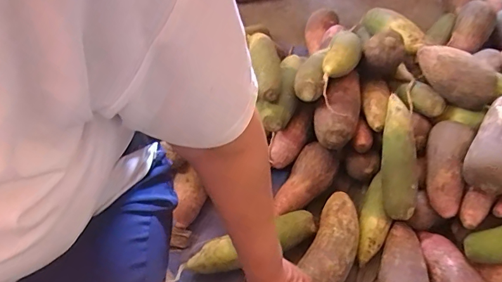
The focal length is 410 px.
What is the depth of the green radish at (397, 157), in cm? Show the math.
Edge pixels: (394, 93), (394, 220)
Real size ≈ 21.6 cm
Apparent size = 220 − 93 = 127 px
Distance = focal length × real size ÷ apparent size = 410 × 21.6 ÷ 127 = 69.7 cm
